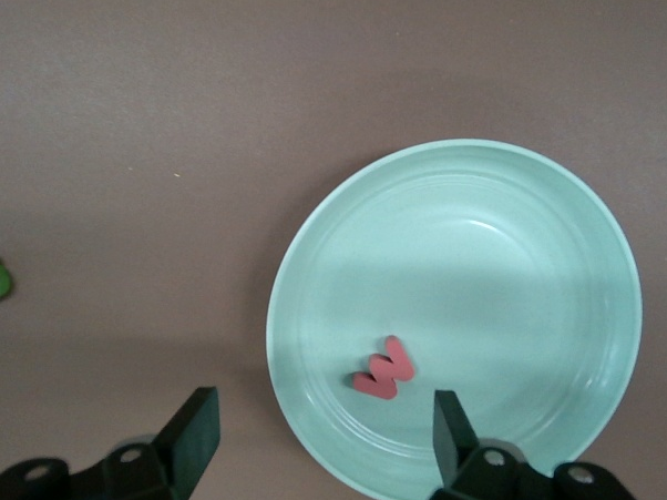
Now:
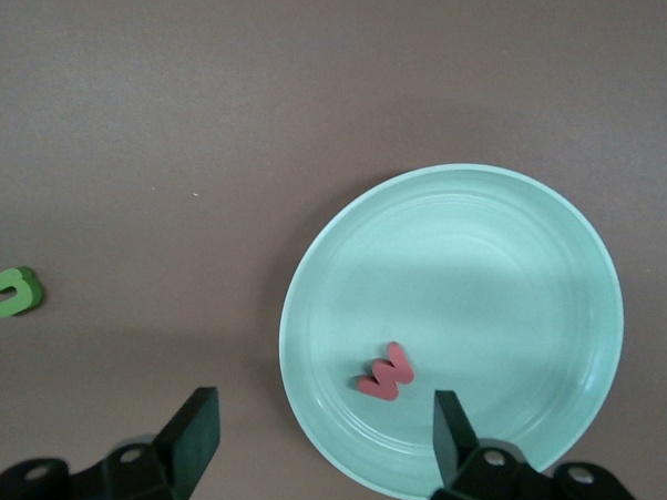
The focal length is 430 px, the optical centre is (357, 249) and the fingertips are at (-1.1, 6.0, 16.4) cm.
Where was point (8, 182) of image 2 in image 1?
out of view
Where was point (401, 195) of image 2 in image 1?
[400, 175]
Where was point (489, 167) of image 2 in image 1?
[496, 144]
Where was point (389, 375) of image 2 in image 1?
[387, 371]
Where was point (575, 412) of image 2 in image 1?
[586, 416]
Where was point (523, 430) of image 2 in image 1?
[529, 434]
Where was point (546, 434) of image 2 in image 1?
[554, 438]
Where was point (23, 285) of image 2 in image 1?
out of view
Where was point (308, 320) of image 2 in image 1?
[299, 311]
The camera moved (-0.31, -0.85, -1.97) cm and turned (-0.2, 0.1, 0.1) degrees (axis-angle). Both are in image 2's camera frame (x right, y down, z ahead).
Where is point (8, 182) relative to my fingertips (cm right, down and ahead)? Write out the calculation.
Same point in image 1: out of view, so can't triangulate
Estimated depth ~ 23.3 cm
Right of the camera ~ -19.1 cm
Down from the camera ~ -3.7 cm
From the fingertips = (right, down, depth) - fingertips = (-19.1, -3.7, 23.3) - (-1.1, 6.0, 16.4) = (-18.0, -9.7, 6.9) cm
Between the fingers? no
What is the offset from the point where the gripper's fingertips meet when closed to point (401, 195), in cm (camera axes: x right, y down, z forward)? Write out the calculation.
Same point in image 1: (400, 175)
Lens distortion: small
With the camera's turn undone = (400, 175) rotated by (0.2, -0.1, -0.1) degrees = (399, 173)
Disparity in y = 173 - 195 = -22 px
Pixels from centre = 173 - 249 = -76 px
Depth = (focal length * move down - pixels from centre * move ahead) / disparity = (430 * (-0.85) - (-76) * (-1.97)) / (-22) = (-365.5 - 149.72) / (-22) = -515.22 / (-22) = 23.4 cm
Right of the camera = (x - centre x) * depth / focal length = (401 - 357) * 23.4 / 430 = 2.4 cm
Down from the camera = (y - centre y) * depth / focal length = (195 - 249) * 23.4 / 430 = -2.9 cm
From the fingertips = (right, down, depth) - fingertips = (2.4, -2.9, 23.4) - (-1.1, 6.0, 16.4) = (3.5, -8.9, 7.0) cm
Between the fingers? no
